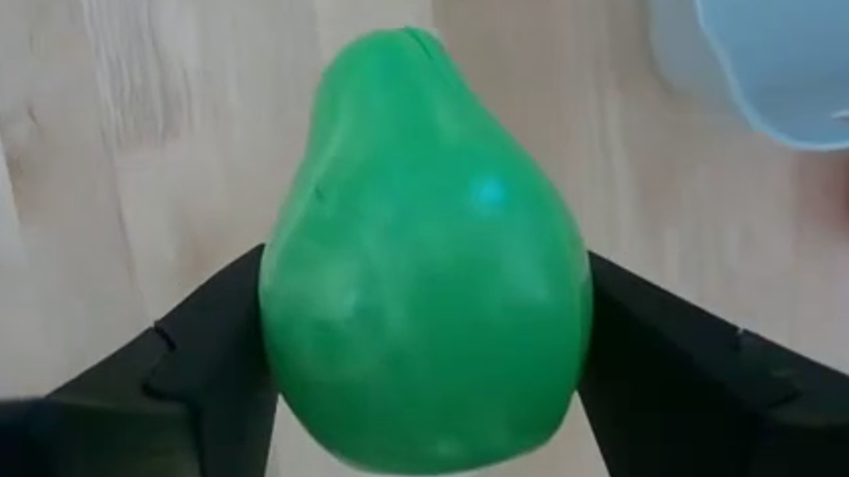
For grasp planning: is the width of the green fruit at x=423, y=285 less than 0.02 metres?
No
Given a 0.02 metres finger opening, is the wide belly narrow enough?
No
